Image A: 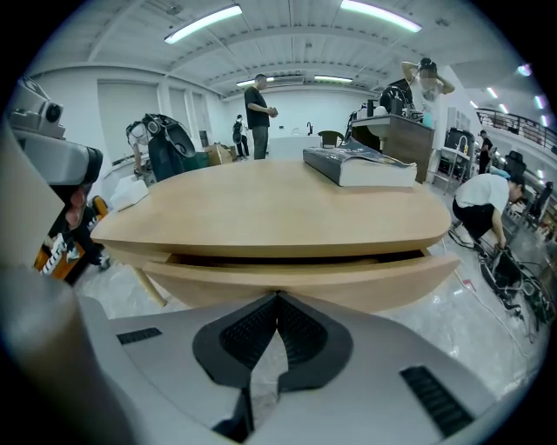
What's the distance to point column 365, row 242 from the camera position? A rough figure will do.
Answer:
90 millimeters
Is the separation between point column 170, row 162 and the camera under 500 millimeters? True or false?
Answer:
False
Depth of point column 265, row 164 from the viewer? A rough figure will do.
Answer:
389 millimeters
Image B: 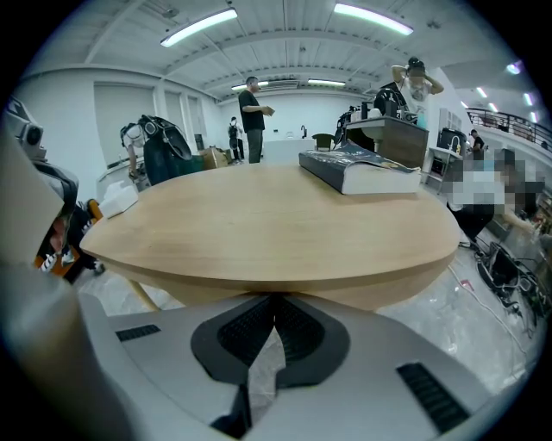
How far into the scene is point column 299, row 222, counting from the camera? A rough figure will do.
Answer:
120 millimeters
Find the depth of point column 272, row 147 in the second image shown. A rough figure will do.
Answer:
1730 millimeters
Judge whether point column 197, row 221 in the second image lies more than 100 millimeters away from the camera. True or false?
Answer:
True
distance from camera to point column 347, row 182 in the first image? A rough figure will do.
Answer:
182 millimeters
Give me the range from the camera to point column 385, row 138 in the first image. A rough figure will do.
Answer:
859 millimeters
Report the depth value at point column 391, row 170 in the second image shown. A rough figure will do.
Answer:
145 millimeters
